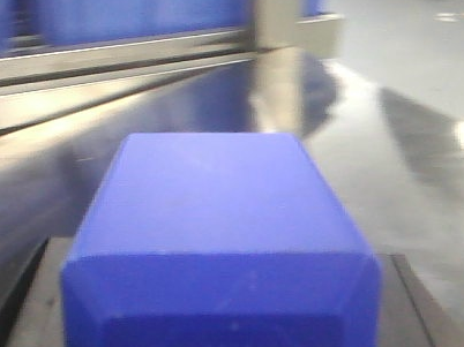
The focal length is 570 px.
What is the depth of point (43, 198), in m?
0.503
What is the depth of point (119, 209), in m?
0.087
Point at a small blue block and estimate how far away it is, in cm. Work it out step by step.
Location: (222, 274)
Opposite edges: (64, 299), (378, 299)
Size in the image = 378 - 64 = 314 px
Real size ≈ 4.2 cm
Depth = focal length × real size / size in the image = 570 × 4.2 / 314 = 7.6 cm
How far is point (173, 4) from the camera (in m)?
0.754
